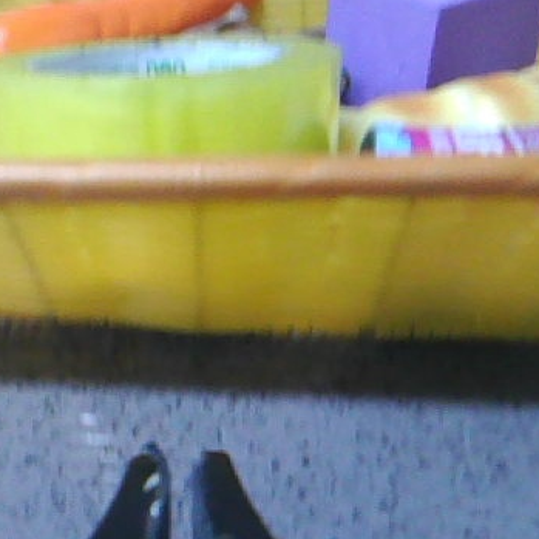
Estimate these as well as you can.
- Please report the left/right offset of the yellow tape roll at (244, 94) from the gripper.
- right by 2.0 cm
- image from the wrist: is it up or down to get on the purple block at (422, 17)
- up
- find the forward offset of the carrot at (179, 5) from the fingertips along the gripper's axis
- 28.9 cm
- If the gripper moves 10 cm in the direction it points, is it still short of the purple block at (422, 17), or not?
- yes
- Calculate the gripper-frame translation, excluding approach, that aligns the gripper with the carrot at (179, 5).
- right by 0.8 cm, then up by 7.6 cm
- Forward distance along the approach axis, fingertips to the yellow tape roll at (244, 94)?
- 10.1 cm
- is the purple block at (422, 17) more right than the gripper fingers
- yes
